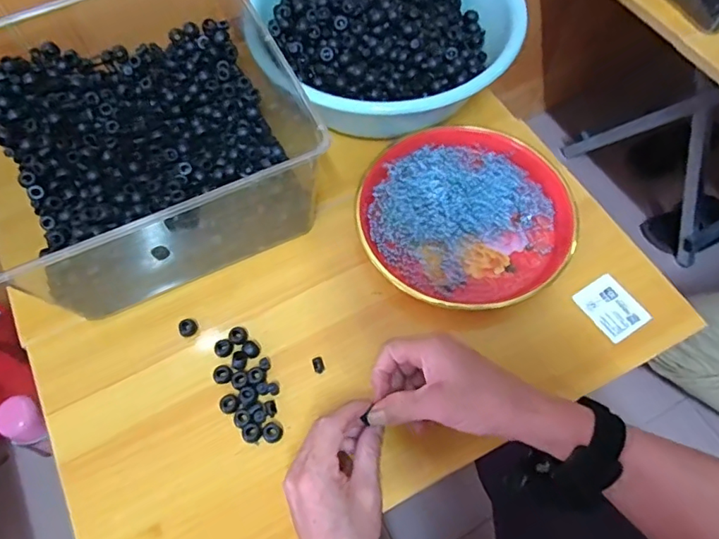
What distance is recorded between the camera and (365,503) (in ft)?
1.239

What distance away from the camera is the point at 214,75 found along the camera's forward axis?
57.4cm

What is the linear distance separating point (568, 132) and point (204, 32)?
847 mm

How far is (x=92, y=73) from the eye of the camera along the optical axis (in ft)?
1.765

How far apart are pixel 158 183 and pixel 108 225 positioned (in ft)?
0.262

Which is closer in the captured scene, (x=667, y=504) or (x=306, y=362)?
(x=667, y=504)

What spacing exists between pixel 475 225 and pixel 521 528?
309 millimetres

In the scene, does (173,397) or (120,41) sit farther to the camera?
(120,41)

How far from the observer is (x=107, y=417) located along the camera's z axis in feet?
1.497

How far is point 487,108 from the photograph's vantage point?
2.050 ft

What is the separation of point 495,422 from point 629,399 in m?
0.723

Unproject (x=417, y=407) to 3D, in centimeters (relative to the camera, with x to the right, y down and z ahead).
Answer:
(4.4, 10.6, 39.5)

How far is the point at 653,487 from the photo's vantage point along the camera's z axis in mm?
357

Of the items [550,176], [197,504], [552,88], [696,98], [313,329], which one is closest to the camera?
[197,504]

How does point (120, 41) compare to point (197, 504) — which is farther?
point (120, 41)

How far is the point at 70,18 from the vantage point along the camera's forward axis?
20.86 inches

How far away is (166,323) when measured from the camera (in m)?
0.510

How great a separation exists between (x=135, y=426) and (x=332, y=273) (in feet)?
0.776

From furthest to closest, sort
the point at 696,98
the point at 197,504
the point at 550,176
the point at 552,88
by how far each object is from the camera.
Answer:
the point at 552,88
the point at 696,98
the point at 550,176
the point at 197,504

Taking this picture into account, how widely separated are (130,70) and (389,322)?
0.386m

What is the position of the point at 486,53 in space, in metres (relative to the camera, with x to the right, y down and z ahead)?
(0.143, -0.245, 0.607)

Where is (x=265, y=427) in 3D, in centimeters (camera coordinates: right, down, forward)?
(-8.4, 14.1, 45.2)

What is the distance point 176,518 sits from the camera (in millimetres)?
425
